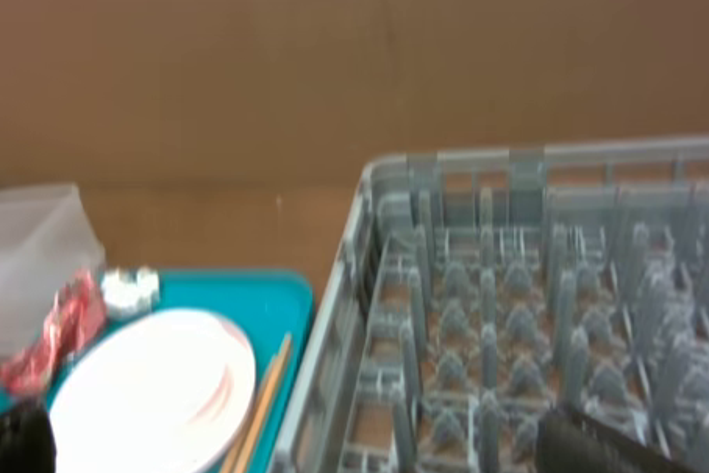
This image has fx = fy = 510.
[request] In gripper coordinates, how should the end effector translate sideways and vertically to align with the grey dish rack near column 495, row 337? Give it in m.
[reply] 0.158 right; 0.162 down
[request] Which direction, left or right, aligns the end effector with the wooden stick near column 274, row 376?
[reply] left
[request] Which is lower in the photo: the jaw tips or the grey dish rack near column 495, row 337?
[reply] the jaw tips
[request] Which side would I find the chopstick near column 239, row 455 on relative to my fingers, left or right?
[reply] left
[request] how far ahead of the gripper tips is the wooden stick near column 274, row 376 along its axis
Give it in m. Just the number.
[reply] 0.278
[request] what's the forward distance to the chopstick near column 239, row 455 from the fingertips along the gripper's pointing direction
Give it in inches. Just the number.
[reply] 8.4
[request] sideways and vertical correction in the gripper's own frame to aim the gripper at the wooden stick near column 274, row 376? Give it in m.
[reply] 0.018 left; 0.217 down
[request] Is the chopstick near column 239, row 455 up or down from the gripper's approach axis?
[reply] down
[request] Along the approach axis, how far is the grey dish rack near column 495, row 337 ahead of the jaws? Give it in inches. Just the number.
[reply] 10.2
